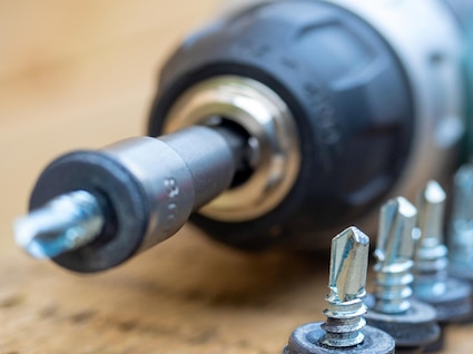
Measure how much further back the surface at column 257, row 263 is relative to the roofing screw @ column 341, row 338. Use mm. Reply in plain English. The additional distance from the camera to the surface at column 257, row 263, beyond the roofing screw @ column 341, row 338, is 71 mm.
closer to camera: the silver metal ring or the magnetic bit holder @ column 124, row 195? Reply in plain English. Of the two, the silver metal ring and the magnetic bit holder @ column 124, row 195, the one nearest the camera is the magnetic bit holder.
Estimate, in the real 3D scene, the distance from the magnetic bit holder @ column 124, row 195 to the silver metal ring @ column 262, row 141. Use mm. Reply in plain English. Between the magnetic bit holder @ column 124, row 195 and the silver metal ring @ column 262, row 141, the distance is 42 mm.
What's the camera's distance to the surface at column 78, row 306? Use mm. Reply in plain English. In camera coordinates, the surface at column 78, row 306 has a depth of 218 mm.
